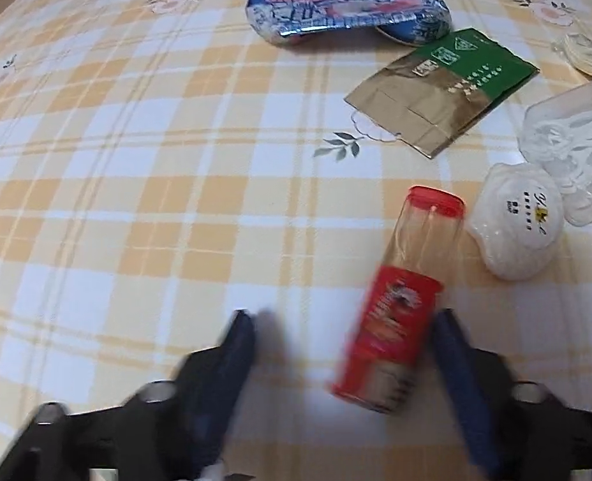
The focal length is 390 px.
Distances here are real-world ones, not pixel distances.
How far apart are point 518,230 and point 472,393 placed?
0.228 feet

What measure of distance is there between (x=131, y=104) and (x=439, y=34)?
0.180 m

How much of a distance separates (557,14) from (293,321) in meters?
0.312

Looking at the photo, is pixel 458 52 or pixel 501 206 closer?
pixel 501 206

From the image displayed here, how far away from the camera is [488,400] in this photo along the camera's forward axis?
0.241 ft

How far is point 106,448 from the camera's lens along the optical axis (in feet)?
0.226

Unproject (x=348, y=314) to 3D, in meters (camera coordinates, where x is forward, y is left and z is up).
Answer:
(0.130, -0.017, -0.025)

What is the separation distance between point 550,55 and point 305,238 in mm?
206

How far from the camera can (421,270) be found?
0.121m

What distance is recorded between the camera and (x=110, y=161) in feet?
0.585

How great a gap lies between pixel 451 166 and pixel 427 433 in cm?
10.8

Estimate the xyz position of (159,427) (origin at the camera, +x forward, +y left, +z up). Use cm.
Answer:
(7.0, 2.9, -3.8)

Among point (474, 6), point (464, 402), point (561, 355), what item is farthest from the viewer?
point (474, 6)

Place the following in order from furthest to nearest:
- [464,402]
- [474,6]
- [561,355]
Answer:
[474,6], [561,355], [464,402]

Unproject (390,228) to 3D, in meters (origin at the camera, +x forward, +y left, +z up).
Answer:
(0.145, -0.036, 0.004)

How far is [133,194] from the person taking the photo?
0.546ft

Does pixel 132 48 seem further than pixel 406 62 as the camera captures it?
Yes

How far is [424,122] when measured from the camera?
0.165m

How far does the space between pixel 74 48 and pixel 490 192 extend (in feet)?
1.012

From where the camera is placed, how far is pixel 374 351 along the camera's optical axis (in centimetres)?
11.1

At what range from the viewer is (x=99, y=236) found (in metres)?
0.157

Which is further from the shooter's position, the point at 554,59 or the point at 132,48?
the point at 132,48

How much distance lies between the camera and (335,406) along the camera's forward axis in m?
0.116
